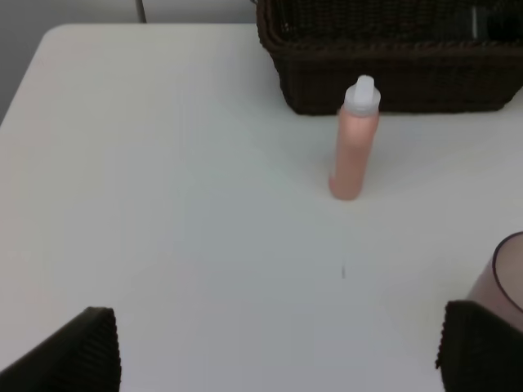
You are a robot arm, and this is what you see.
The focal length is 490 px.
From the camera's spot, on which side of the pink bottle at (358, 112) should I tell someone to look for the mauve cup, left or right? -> Right.
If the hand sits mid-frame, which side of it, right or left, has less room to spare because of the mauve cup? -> Right.
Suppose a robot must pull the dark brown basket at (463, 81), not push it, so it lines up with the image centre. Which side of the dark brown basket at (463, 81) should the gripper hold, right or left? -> Left.
